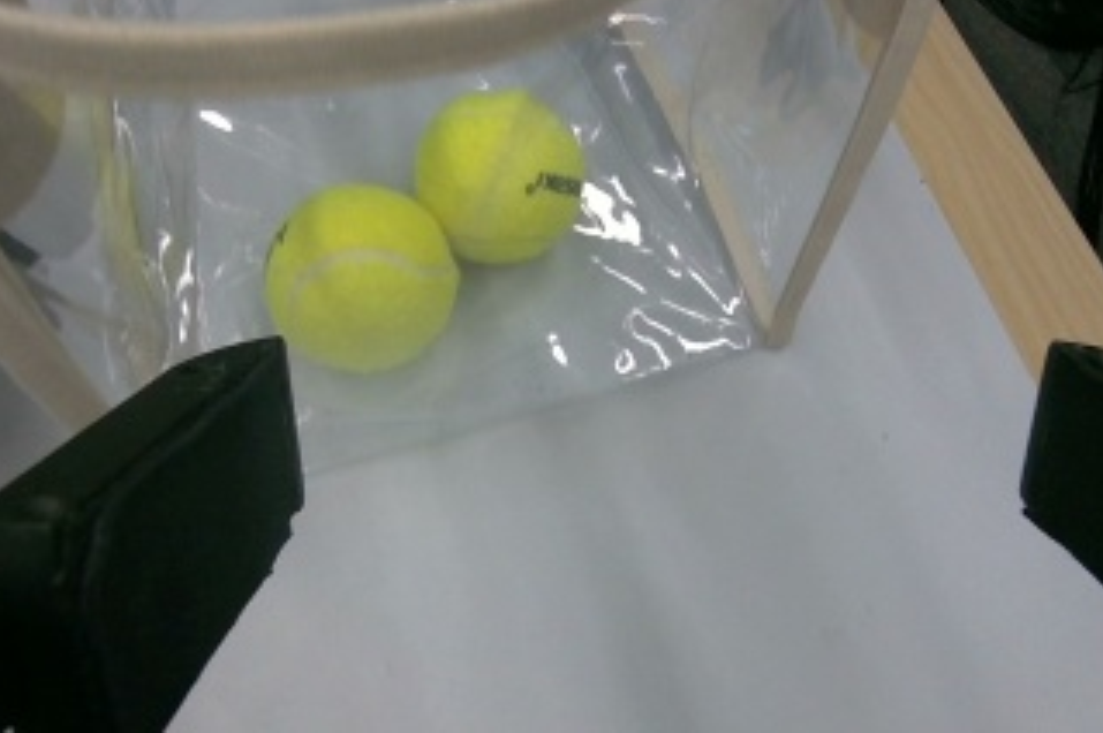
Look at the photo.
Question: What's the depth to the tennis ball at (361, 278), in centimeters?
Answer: I'd say 24.7 centimeters.

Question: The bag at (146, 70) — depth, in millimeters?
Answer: The bag at (146, 70) sits about 87 millimeters away.

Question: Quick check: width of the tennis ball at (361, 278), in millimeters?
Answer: It's about 63 millimeters across.

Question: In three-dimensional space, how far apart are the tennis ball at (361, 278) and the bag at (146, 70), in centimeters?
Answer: About 16.2 centimeters apart.

